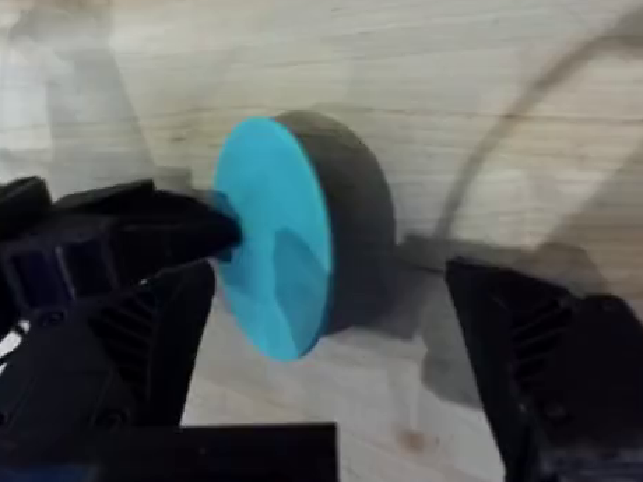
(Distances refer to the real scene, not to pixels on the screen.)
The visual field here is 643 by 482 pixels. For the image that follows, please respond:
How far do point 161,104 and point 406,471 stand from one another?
243 mm

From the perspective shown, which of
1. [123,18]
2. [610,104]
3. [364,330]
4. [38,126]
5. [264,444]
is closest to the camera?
[264,444]

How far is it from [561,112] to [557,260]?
0.056 m

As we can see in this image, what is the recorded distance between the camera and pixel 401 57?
0.714 ft

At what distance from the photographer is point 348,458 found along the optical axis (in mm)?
268

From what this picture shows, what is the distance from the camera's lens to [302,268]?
0.222 meters

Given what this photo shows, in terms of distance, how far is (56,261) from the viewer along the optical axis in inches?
8.84

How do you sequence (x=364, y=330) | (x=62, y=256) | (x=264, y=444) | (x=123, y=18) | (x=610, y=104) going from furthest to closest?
(x=123, y=18)
(x=364, y=330)
(x=62, y=256)
(x=610, y=104)
(x=264, y=444)

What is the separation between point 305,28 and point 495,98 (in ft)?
0.322

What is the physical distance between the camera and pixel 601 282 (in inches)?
7.40

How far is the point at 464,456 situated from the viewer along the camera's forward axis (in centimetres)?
23.0

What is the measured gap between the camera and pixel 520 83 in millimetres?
193

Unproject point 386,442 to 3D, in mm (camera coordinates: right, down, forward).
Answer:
(32, 99, 253)

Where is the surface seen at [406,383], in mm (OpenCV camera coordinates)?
(40, 67, 241)

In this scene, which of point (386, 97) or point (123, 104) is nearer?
point (386, 97)

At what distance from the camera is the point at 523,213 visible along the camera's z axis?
200 millimetres

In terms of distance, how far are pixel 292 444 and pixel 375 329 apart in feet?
0.482

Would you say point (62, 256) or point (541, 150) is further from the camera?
point (62, 256)

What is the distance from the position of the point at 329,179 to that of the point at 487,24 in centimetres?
9.6

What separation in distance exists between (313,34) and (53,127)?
0.232 m

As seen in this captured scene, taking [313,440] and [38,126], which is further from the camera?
[38,126]

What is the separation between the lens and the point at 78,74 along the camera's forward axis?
34.5 centimetres

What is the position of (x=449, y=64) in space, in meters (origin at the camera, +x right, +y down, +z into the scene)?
(0.052, -0.072, 0.207)
